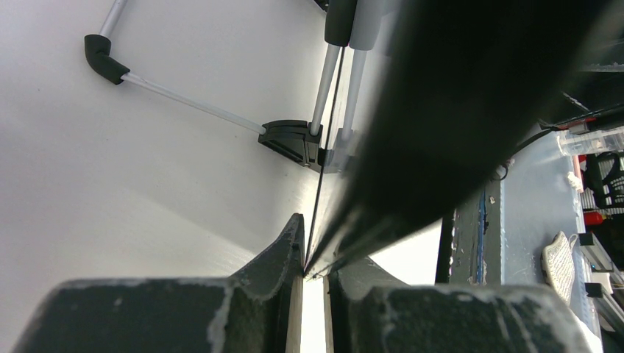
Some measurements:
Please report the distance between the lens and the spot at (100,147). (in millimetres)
158 millimetres
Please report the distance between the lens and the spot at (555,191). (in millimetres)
627 millimetres
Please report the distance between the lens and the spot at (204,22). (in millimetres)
210 millimetres
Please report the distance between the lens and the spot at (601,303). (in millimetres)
577 millimetres
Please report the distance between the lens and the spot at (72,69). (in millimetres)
157 millimetres
